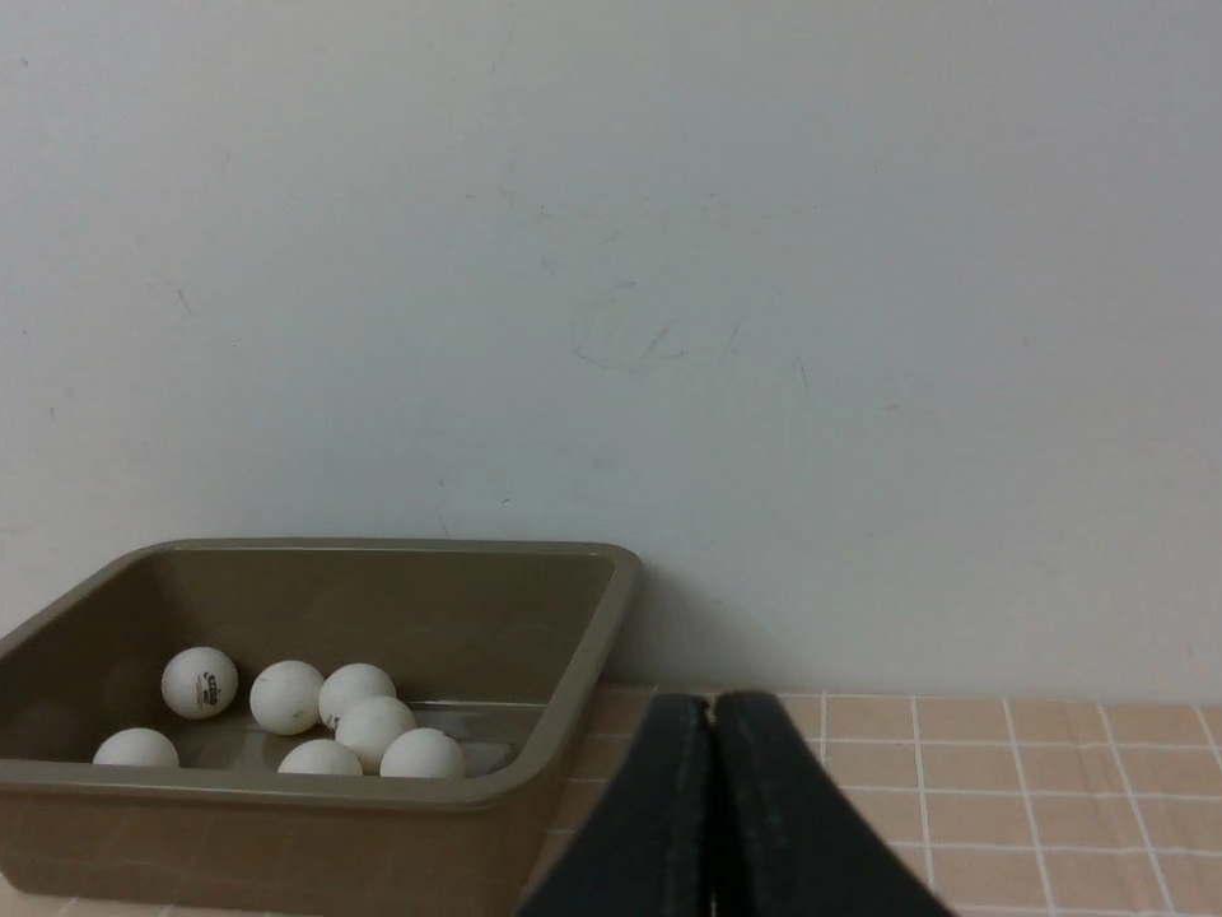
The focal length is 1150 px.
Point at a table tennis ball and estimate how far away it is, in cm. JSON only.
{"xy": [284, 696], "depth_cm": 62.0}
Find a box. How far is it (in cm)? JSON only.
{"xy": [481, 619], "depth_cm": 64.1}
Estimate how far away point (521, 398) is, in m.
0.617
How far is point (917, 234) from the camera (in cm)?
54.6
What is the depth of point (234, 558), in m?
0.659
